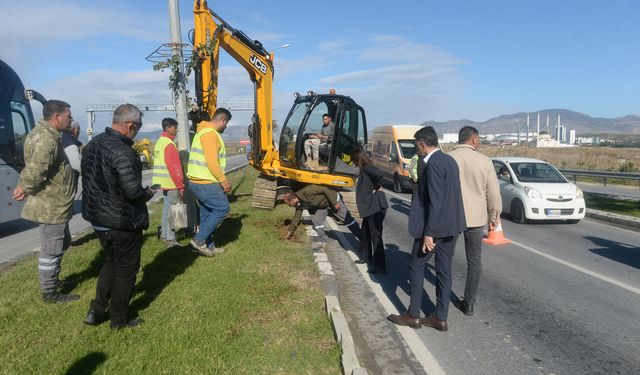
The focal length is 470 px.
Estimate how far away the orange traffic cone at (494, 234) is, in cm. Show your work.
Opposite edges: (483, 240), (503, 231)
Actual span ≈ 28.2 cm
Span in pixels = sqrt((503 - 483)^2 + (240 - 231)^2) = 22 px
Depth = focal length * actual span / span in pixels = 470 * 28.2 / 22 = 602.5 cm
